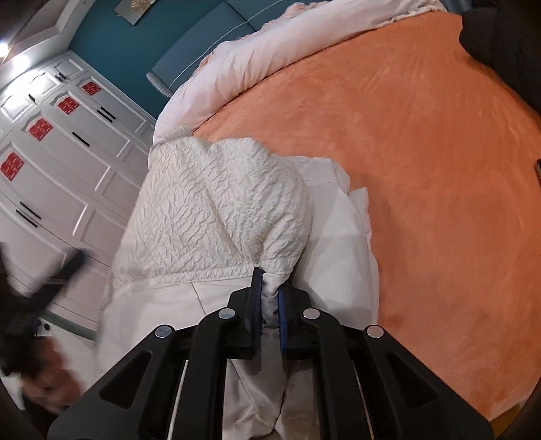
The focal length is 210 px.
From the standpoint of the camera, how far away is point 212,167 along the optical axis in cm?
14.4

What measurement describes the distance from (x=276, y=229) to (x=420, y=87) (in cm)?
33.2

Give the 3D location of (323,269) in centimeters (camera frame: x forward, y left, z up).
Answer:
(11.2, -3.0, -2.7)

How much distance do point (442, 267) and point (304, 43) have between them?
31.42 inches

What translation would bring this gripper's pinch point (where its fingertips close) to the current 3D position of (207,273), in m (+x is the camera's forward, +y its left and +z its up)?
(0.011, 0.046, -0.001)

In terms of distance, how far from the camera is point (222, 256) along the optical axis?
0.136 m

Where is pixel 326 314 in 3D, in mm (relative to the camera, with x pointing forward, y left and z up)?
(77, -23, -38)

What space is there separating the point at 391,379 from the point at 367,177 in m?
0.205

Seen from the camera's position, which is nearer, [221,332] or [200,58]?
[221,332]

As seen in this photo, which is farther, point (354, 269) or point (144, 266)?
point (144, 266)

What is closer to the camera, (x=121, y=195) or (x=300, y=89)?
(x=300, y=89)

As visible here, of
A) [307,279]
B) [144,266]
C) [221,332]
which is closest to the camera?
[221,332]

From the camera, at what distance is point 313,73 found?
0.458m

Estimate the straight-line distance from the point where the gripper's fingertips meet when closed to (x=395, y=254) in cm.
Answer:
10.8

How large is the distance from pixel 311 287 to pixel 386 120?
0.249m

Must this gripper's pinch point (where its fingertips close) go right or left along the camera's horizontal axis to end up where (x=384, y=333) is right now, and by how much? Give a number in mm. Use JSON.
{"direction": "right", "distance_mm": 42}

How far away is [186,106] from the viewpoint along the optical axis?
0.834 m

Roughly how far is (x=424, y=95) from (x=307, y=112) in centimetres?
22.3

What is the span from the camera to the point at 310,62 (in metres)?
0.531

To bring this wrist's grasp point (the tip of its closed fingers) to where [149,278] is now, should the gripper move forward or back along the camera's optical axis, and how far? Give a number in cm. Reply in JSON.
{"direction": "forward", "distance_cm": 3.1}

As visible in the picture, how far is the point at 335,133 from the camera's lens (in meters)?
0.277

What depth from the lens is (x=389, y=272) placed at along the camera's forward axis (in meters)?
0.148

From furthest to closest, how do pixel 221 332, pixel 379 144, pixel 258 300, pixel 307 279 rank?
1. pixel 379 144
2. pixel 307 279
3. pixel 258 300
4. pixel 221 332

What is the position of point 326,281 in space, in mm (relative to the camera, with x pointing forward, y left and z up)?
(107, -31, -33)

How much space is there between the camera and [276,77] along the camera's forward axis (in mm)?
636

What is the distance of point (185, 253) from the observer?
0.146 m

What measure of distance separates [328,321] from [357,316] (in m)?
0.032
